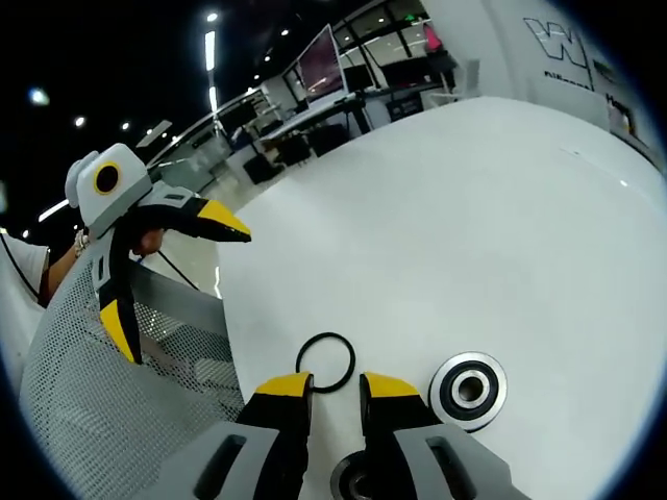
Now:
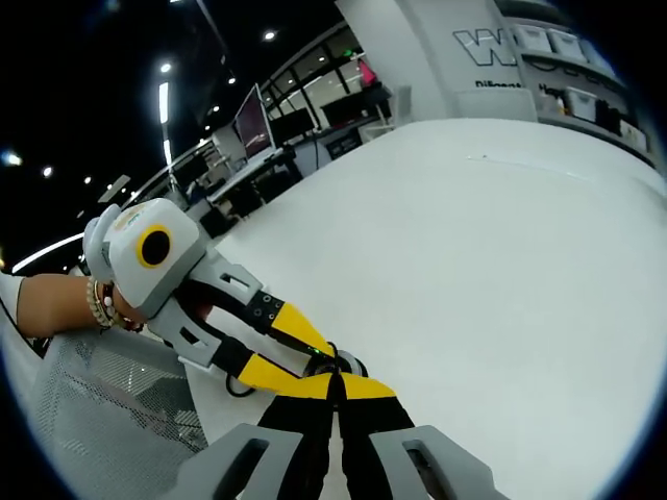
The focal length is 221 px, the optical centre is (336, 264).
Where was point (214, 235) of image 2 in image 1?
[257, 182]
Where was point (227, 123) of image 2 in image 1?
[278, 73]
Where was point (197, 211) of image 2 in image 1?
[241, 157]
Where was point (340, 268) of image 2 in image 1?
[457, 235]
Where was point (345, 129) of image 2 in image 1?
[406, 91]
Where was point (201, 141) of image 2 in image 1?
[249, 89]
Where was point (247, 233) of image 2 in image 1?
[313, 177]
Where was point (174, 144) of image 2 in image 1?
[220, 91]
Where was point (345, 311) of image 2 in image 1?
[474, 293]
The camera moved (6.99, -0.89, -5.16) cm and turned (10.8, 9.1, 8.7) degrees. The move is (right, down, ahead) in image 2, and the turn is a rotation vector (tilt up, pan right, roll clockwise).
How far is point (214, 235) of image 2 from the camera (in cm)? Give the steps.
Same point in image 1: (257, 182)
Lens distortion: too large to triangulate
Depth by eye ~ 298.3 cm
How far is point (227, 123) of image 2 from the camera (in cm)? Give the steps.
Same point in image 1: (278, 73)
Lens distortion: too large to triangulate
Depth by eye ~ 361.6 cm
